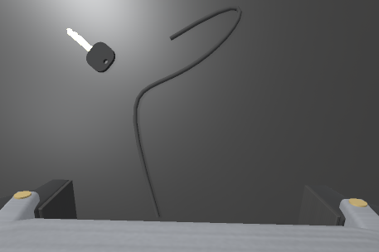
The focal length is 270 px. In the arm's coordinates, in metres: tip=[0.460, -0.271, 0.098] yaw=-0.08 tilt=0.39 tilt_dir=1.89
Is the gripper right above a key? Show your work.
Key: at (95, 53)
Where the gripper would land: (209, 189)
Offset right in the picture ≈ -0.099 m
Offset up in the picture ≈ 0.114 m
Picture right, in the arm's axes = (cos(yaw), sin(yaw)) = (cos(-0.08), sin(-0.08)) = (0.997, -0.080)
Picture up, in the arm's axes = (-sin(yaw), cos(yaw)) = (0.080, 0.997)
Move = offset right × picture right + offset up × picture up = -0.099 × (0.997, -0.080) + 0.114 × (0.080, 0.997) = (-0.090, 0.122) m
Goal = tip + move = (0.460, -0.271) + (-0.090, 0.122) = (0.370, -0.149) m
Distance to move = √((-0.090)² + 0.122²) = 0.152 m
Lined up (within 0.02 m)? 0.152 ≥ 0.02, so no
